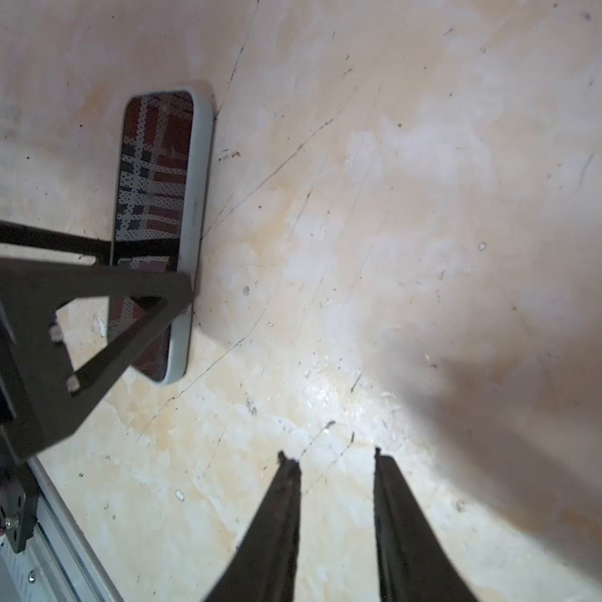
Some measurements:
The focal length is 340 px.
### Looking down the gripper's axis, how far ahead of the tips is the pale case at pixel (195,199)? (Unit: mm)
117 millimetres ahead.

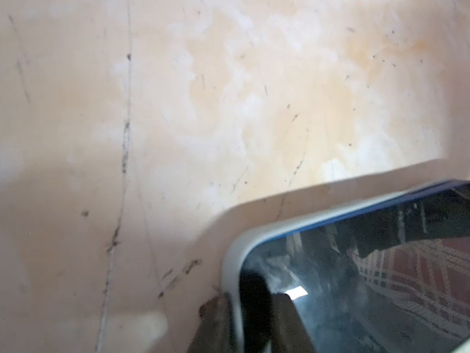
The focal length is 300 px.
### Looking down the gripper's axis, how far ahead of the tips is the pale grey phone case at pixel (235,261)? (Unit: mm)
7 millimetres ahead.

